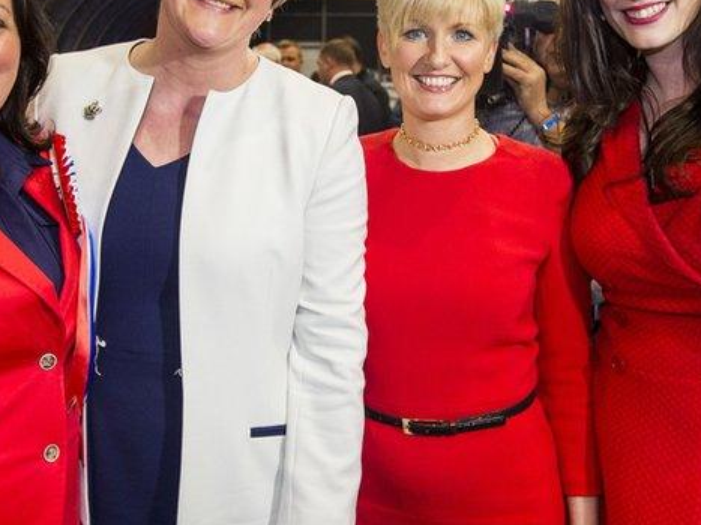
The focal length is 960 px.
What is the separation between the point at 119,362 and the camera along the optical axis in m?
1.47

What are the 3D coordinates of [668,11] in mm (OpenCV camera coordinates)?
(488, -386, 1477)

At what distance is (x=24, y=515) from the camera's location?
4.22 ft

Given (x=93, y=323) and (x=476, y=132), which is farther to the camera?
(x=476, y=132)

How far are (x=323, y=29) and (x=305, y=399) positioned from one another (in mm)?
31099

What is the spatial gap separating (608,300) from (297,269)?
0.52 m

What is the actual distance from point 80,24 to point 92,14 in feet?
2.04

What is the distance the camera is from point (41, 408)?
1284 millimetres

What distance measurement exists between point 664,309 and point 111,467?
2.90 ft

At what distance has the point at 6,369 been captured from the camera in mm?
1257

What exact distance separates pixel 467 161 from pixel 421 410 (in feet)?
1.48

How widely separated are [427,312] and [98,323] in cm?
54

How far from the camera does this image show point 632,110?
1632 millimetres

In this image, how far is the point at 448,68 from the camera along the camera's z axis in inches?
68.2

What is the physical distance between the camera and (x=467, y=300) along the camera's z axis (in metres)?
1.62

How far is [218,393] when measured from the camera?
1.44 m

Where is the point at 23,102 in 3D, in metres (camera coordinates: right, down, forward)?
(-0.51, -0.25, 1.49)

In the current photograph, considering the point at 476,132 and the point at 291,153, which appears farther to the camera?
the point at 476,132

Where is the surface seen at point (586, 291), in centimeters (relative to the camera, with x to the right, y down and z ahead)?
(41, 5, 168)

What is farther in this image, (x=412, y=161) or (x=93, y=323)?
(x=412, y=161)

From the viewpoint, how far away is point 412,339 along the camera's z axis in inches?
64.2
